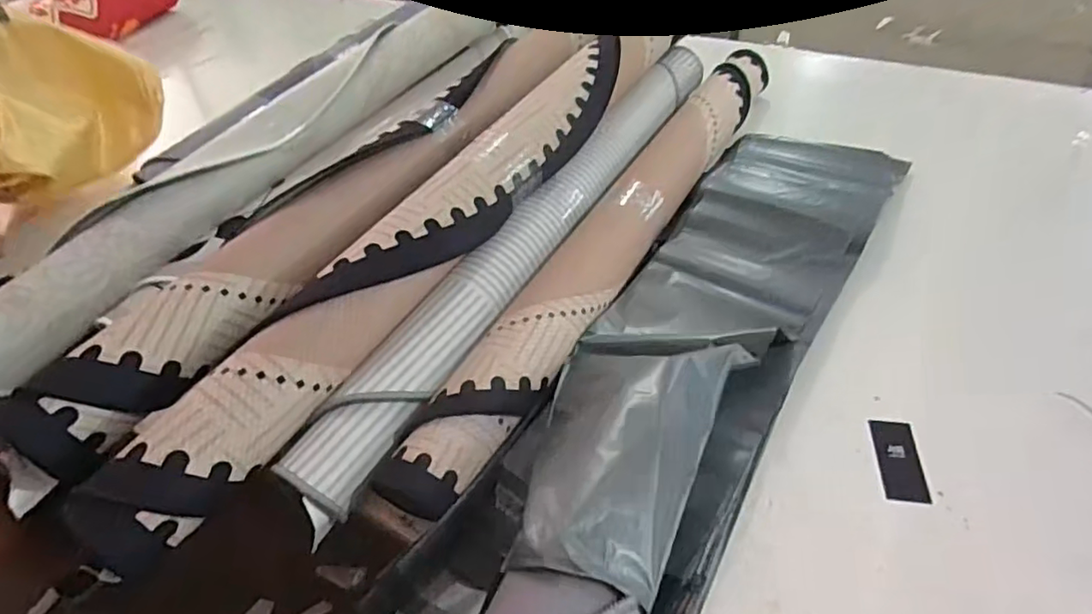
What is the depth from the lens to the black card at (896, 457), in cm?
60.0
